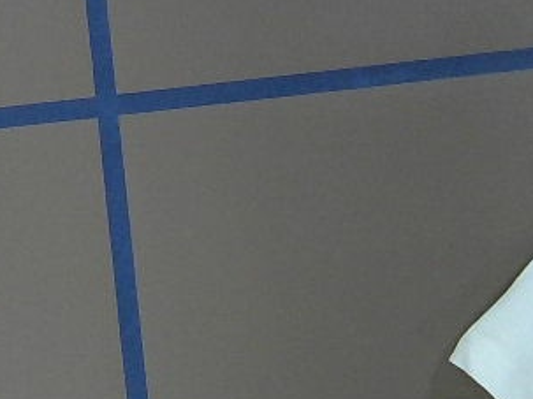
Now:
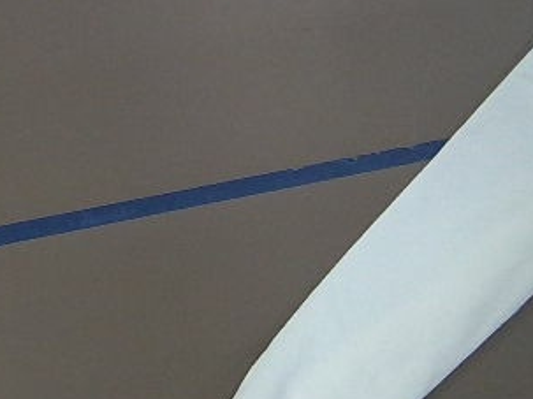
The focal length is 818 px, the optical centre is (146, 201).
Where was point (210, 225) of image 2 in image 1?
[499, 97]
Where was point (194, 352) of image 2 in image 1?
[465, 236]
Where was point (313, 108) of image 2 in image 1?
out of view
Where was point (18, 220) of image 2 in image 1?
[283, 73]
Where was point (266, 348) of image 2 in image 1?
out of view
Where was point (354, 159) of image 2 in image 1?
out of view
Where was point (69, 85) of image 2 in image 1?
out of view
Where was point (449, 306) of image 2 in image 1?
out of view
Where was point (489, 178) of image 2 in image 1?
out of view
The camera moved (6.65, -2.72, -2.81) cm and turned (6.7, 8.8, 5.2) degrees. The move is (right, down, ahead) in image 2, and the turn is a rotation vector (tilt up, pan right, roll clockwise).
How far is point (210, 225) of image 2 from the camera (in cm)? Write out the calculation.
In image 1: (499, 97)
Lens distortion: small
Without the rotation = (499, 97) rotated by (-6.7, -8.8, -5.2) degrees = (350, 172)
Disparity in x = 350 − 210 = 140 px
Pixels from centre = 350 − 146 = 204 px
Depth = (focal length × move right − pixels from centre × move ahead) / disparity = (818 × 6.65 − 204 × (-2.81)) / 140 = (5439.7 − (-573.24)) / 140 = 6012.94 / 140 = 42.9 cm
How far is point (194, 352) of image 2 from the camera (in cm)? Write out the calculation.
In image 1: (465, 236)
Lens distortion: small
Without the rotation = (465, 236) rotated by (-6.7, -8.8, -5.2) degrees = (336, 306)
Disparity in x = 336 − 194 = 142 px
Pixels from centre = 336 − 146 = 190 px
Depth = (focal length × move right − pixels from centre × move ahead) / disparity = (818 × 6.65 − 190 × (-2.81)) / 142 = (5439.7 − (-533.9)) / 142 = 5973.6 / 142 = 42.1 cm
